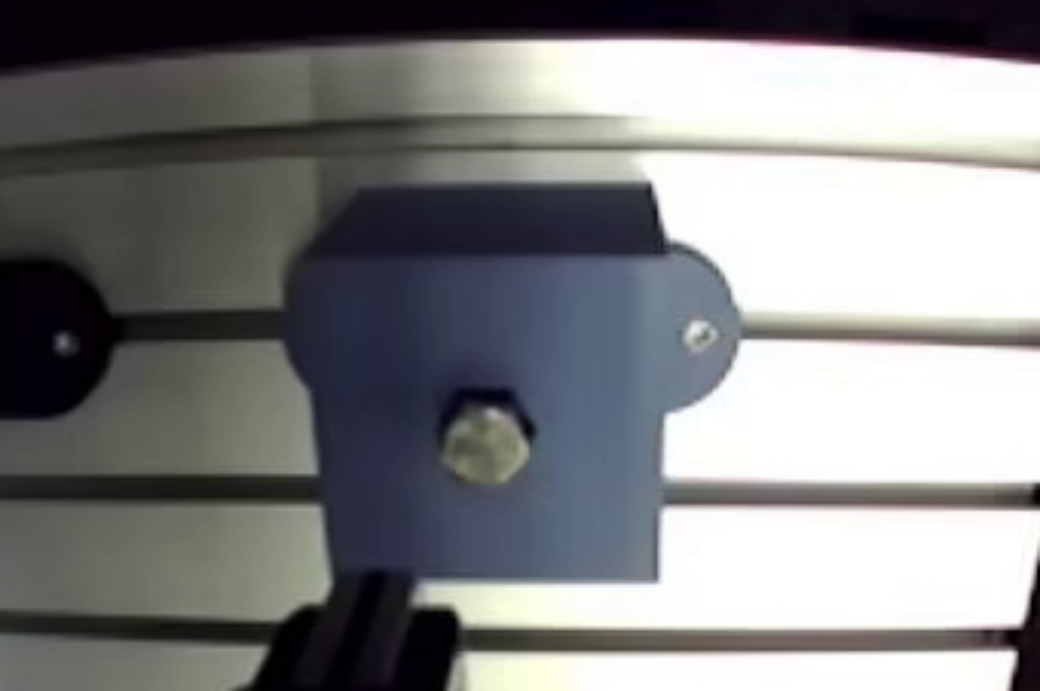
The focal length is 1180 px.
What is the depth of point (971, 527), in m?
0.333
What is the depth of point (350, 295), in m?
0.230
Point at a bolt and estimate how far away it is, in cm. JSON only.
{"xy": [484, 441], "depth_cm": 23.5}
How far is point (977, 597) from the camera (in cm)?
34.3
